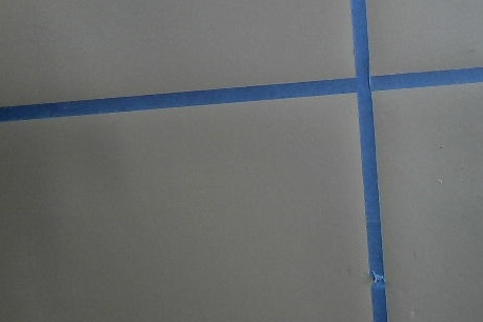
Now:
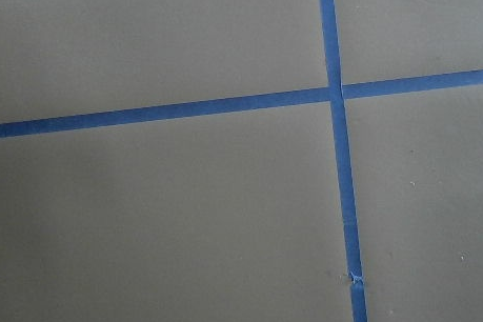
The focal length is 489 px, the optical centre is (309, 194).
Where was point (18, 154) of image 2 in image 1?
[29, 138]
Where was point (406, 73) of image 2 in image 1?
[438, 65]
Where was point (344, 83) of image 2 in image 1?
[372, 74]
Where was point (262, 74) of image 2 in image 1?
[287, 62]
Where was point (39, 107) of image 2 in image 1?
[51, 90]
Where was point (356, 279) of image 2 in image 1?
[377, 278]
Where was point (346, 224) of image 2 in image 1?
[369, 221]
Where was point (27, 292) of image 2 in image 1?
[37, 281]
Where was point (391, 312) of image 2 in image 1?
[413, 313]
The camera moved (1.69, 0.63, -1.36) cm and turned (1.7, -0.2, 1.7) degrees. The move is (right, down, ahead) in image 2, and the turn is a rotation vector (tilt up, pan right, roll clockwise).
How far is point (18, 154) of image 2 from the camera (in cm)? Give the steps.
In image 1: (29, 138)
Lens distortion: small
Corrected for the turn = (29, 138) rotated by (-1.7, 0.2, -1.7) degrees = (31, 161)
Shift in x = 31 - 18 = 13 px
Pixels from centre = 31 - 309 = -278 px
Depth = (focal length * move right - pixels from centre * move ahead) / shift = (489 * 1.69 - (-278) * (-1.36)) / 13 = (826.41 - 378.08) / 13 = 448.33 / 13 = 34.5 cm
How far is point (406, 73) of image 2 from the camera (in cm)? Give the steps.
In image 1: (438, 65)
Lens distortion: small
Corrected for the turn = (438, 65) rotated by (-1.7, 0.2, -1.7) degrees = (435, 77)
Shift in x = 435 - 406 = 29 px
Pixels from centre = 435 - 309 = 126 px
Depth = (focal length * move right - pixels from centre * move ahead) / shift = (489 * 1.69 - 126 * (-1.36)) / 29 = (826.41 - (-171.36)) / 29 = 997.77 / 29 = 34.4 cm
